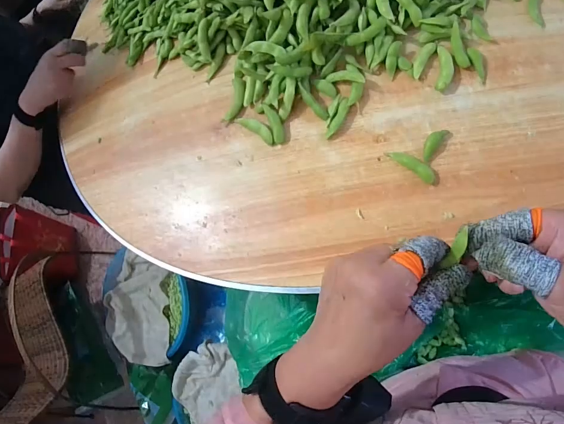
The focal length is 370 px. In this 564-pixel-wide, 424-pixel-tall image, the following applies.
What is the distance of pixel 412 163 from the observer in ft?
1.030

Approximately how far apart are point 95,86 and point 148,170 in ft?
0.810

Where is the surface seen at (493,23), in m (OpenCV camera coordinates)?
(0.219, -0.206, 0.312)

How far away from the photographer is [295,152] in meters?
0.367

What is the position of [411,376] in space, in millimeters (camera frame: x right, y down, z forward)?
(141, 192, 378)

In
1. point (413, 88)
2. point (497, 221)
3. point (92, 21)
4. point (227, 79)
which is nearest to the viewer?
point (497, 221)

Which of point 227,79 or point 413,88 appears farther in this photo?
point 227,79

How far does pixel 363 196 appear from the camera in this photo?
1.074 feet

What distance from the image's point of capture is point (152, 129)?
462 millimetres

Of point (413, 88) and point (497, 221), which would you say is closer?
point (497, 221)

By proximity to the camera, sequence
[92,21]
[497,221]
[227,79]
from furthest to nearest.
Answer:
[92,21], [227,79], [497,221]

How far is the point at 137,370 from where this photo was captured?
3.678 ft

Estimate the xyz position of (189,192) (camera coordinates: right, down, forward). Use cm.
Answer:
(-10.6, -2.1, 40.9)

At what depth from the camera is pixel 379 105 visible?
343 mm

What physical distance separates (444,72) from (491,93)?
51 millimetres

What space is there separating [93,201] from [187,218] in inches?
7.35

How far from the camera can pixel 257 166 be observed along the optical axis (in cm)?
38.1

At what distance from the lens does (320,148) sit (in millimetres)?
358

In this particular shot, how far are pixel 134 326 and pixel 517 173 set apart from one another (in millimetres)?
1220

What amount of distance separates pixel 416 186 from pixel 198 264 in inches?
9.22

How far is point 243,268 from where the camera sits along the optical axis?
1.185 feet

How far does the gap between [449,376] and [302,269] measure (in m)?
0.185
